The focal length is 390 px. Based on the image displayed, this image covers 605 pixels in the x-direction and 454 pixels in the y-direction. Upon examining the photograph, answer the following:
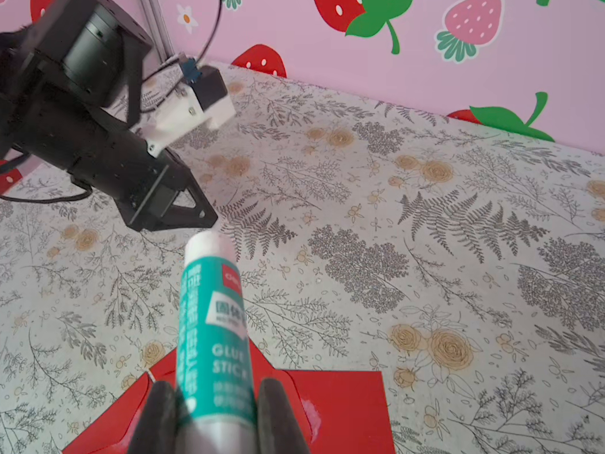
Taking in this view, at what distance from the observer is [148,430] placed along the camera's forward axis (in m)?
0.08

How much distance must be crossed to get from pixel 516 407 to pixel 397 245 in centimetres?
17.8

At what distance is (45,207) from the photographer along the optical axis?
57.9 cm

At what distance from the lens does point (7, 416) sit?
0.39m

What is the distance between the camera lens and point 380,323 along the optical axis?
453mm

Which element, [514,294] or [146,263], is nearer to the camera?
[514,294]

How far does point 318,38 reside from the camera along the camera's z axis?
26.02 inches

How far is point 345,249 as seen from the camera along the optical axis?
0.51 meters

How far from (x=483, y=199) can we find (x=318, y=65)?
0.34m

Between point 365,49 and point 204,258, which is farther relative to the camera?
point 365,49

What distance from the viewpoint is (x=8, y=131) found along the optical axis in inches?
8.85

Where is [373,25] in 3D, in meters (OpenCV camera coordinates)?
(0.103, -0.287, 0.600)

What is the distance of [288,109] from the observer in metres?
0.69

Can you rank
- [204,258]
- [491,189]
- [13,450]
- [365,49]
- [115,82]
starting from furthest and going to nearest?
[365,49], [491,189], [13,450], [115,82], [204,258]

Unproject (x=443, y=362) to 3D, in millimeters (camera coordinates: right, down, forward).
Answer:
(128, 119, 429)

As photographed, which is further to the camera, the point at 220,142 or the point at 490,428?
the point at 220,142

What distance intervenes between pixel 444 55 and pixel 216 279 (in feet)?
1.89

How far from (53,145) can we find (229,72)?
590mm

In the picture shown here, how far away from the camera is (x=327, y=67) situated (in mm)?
693

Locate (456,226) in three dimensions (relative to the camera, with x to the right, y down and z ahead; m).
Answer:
(0.178, -0.004, 0.525)

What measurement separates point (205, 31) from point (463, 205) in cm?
59.5

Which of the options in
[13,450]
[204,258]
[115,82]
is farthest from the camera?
[13,450]

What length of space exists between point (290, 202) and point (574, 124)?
367 millimetres
